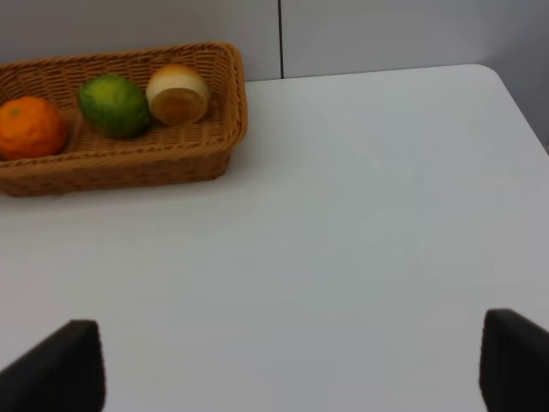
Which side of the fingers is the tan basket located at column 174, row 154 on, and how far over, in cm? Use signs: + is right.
-10
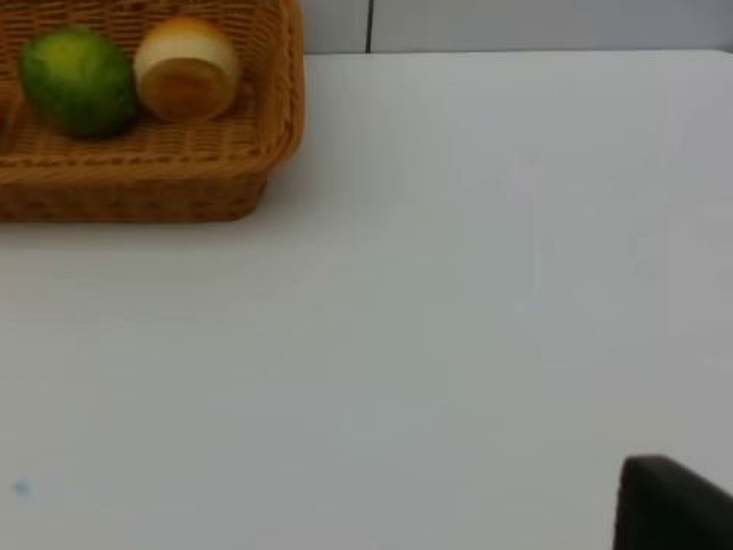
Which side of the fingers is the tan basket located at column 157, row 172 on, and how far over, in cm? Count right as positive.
-6
